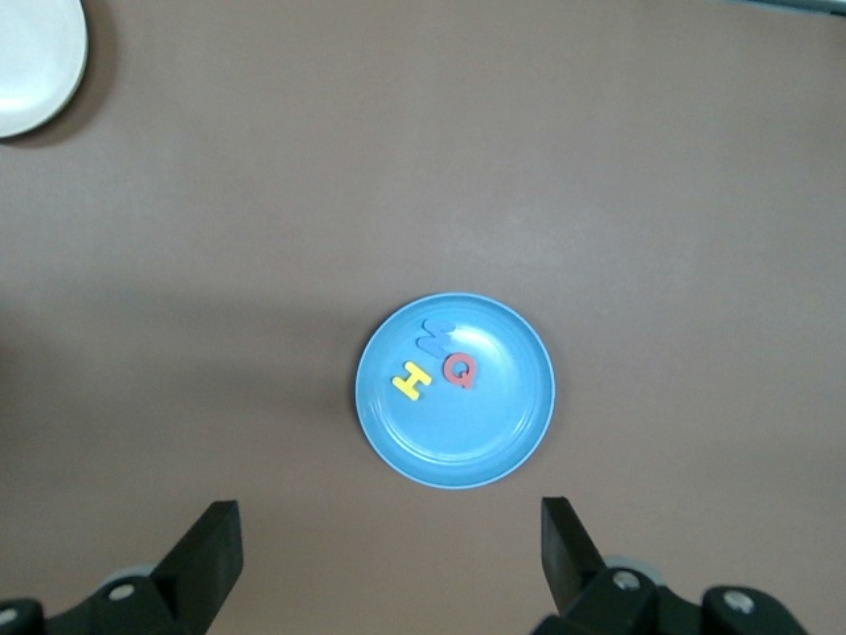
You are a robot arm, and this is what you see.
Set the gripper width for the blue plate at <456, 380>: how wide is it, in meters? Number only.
0.197
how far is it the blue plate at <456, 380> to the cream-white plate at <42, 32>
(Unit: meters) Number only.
0.532
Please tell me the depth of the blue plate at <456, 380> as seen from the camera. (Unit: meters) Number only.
0.518
